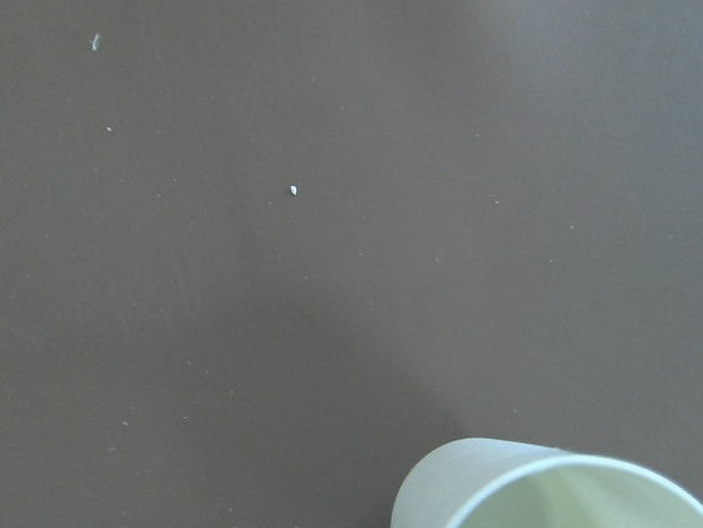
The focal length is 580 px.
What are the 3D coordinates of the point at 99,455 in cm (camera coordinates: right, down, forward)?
(-9.4, 7.2, 22.0)

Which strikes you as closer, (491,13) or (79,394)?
(79,394)

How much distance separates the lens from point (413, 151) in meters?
0.24

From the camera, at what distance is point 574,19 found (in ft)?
0.81

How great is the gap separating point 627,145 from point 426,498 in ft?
0.54

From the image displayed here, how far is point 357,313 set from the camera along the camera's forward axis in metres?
0.23

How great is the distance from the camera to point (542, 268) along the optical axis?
0.23 metres

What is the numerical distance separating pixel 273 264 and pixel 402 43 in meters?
0.11

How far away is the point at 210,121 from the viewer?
0.24m

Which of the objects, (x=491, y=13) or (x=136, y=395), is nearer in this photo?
(x=136, y=395)

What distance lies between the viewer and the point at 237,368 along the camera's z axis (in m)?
0.23

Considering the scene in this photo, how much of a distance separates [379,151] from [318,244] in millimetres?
46

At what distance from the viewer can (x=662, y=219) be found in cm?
23.9

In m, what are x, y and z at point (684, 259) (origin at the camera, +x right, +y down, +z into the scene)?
(0.136, -0.002, 0.237)

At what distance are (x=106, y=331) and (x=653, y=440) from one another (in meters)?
0.22

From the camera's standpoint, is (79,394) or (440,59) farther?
(440,59)

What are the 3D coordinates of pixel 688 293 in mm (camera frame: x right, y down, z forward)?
(137, 12, 235)

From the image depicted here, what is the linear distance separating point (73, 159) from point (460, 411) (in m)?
0.18

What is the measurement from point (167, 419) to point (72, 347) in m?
0.05

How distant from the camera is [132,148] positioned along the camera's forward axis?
0.23m

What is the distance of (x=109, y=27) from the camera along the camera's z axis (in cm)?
24.0
